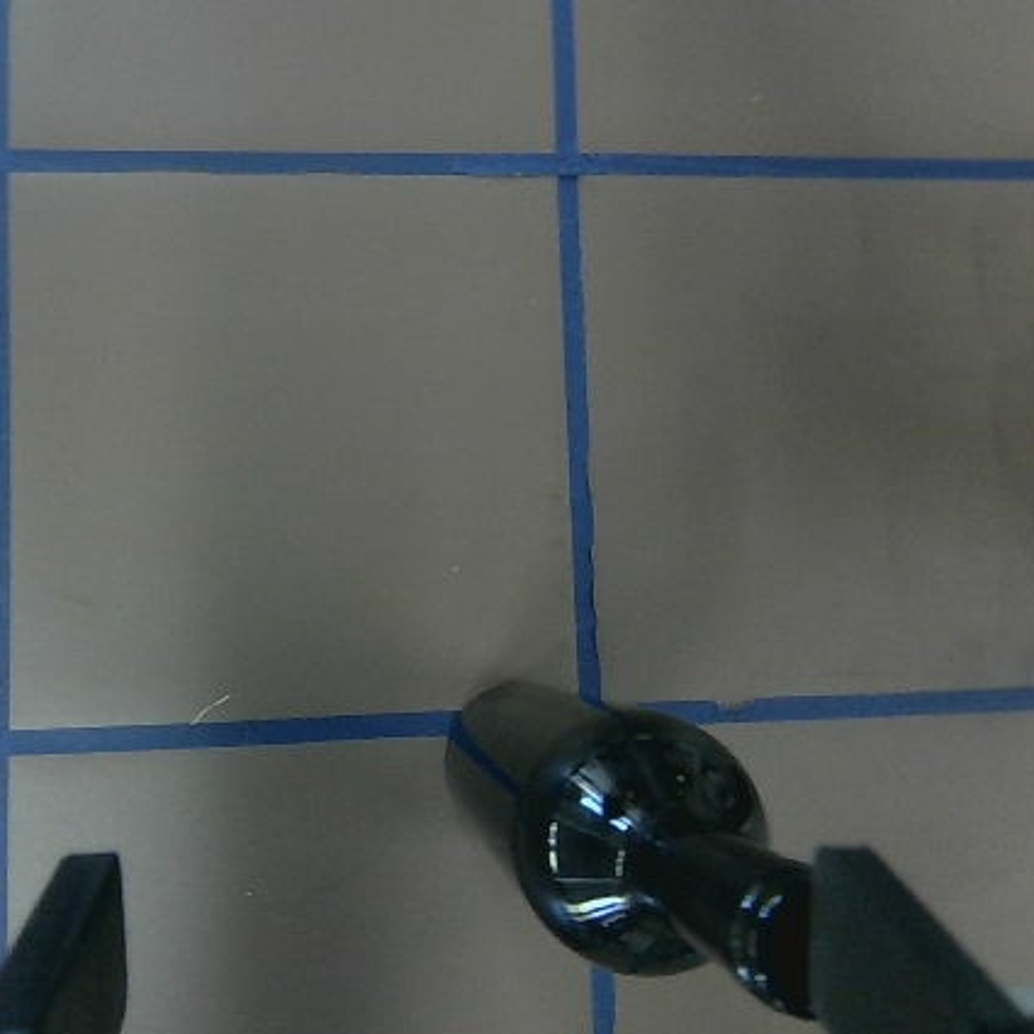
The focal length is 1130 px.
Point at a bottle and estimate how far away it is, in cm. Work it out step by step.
Location: (621, 818)
Edges: (607, 967), (669, 716)
Size in pixels = √((669 - 607)² + (967 - 716)²) = 259 px
True size ≈ 7.0 cm
Distance = focal length · true size / size in pixels = 1130 · 7.0 / 259 = 30.5 cm
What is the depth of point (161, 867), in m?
0.450
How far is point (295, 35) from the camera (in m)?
0.492
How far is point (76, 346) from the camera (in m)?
0.468
